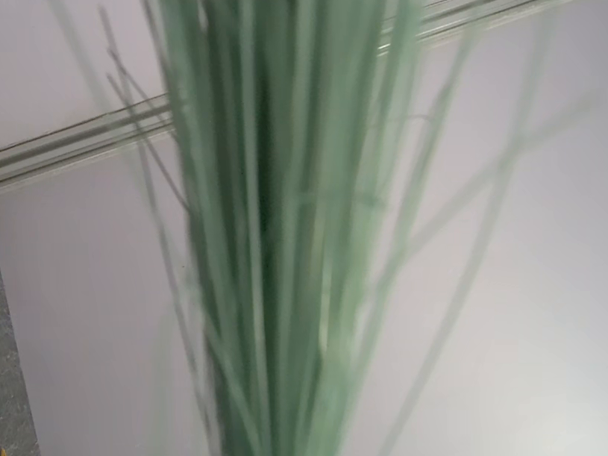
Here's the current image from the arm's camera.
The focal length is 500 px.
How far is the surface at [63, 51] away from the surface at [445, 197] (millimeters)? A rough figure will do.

About 474mm

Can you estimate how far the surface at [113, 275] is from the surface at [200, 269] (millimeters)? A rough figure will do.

About 577mm

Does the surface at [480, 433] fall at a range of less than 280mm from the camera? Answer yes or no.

No

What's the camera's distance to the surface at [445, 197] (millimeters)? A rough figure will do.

About 664mm

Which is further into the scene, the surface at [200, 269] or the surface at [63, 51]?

The surface at [63, 51]

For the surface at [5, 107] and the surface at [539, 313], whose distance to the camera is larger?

The surface at [539, 313]

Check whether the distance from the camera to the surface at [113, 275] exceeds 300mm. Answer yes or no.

Yes

